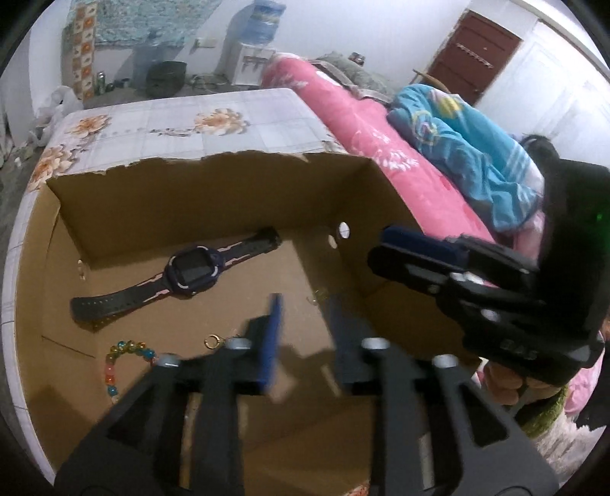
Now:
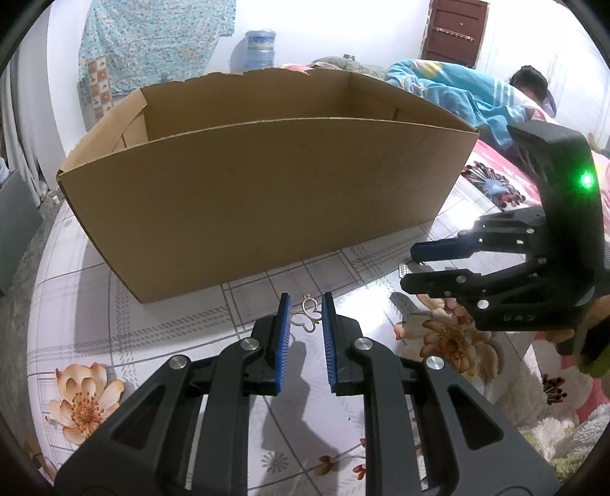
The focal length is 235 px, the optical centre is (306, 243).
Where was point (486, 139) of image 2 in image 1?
[483, 215]
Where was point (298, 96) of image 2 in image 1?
[283, 189]
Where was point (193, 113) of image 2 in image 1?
[126, 214]
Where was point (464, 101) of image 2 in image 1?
[476, 165]
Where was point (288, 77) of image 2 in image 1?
[274, 164]
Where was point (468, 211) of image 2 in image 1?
hidden
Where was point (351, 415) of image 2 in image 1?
out of view
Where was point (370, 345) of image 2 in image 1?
on the gripper
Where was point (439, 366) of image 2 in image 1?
on the gripper
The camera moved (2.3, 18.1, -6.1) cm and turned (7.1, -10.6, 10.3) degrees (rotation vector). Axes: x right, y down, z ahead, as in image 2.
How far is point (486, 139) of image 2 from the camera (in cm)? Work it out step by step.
In image 1: (483, 215)
Lens distortion: too large to triangulate
Depth ≈ 45.2 cm
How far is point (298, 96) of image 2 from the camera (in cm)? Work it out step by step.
In image 1: (283, 189)
Lens distortion: too large to triangulate
Depth ≈ 27.9 cm
